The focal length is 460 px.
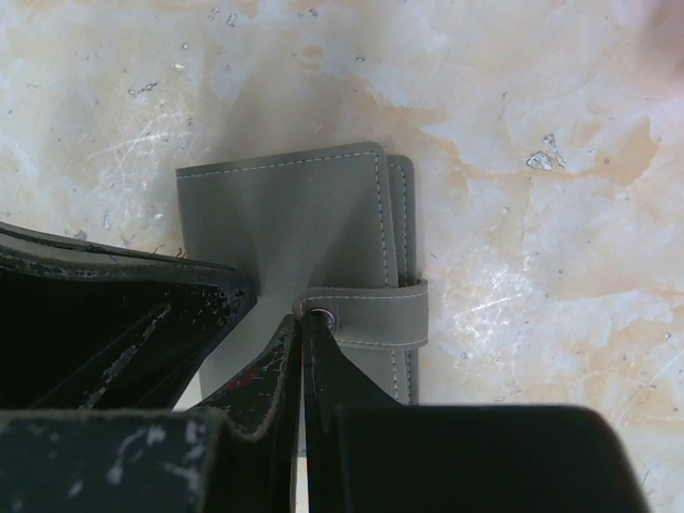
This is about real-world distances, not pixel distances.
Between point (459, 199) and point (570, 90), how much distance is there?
48 mm

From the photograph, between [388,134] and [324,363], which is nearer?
[324,363]

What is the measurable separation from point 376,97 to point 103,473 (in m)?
0.15

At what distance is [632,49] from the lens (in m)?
0.15

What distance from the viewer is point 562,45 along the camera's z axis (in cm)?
14.9

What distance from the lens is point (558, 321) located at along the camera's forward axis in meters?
0.16

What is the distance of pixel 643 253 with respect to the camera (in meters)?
0.16

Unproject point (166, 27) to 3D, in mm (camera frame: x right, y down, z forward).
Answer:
(-62, -81, 160)

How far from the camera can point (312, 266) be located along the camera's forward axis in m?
0.16

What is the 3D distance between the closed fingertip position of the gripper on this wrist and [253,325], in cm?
3.2

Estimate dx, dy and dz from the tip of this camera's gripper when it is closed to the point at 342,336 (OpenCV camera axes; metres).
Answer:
(0.012, 0.006, 0.012)

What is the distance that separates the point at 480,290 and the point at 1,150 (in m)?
0.19

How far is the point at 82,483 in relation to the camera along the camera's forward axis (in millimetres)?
29

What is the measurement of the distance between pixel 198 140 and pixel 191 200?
0.071 feet

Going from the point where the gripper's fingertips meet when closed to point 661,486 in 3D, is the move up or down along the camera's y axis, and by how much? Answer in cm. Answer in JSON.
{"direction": "down", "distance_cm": 6.0}

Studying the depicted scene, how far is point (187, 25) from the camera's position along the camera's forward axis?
0.16 metres

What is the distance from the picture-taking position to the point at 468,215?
0.524 ft

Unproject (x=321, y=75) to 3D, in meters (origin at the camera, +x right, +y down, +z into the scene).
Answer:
(-0.007, -0.062, 0.158)

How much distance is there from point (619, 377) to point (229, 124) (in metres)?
0.16

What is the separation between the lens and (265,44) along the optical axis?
15.8cm

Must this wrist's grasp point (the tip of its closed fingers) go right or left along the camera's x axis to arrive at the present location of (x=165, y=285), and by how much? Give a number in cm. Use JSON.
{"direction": "left", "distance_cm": 3.6}

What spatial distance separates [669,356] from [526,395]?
48 mm

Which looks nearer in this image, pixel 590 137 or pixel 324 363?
pixel 324 363

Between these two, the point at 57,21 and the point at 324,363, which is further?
the point at 57,21

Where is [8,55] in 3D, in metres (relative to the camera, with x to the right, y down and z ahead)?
(-0.127, -0.076, 0.167)
